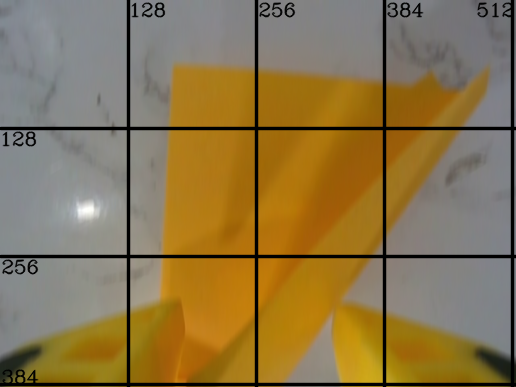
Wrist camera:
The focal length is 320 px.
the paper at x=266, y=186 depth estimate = 0.103 meters.
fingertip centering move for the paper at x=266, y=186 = Right by 0.002 meters, up by 0.031 meters.
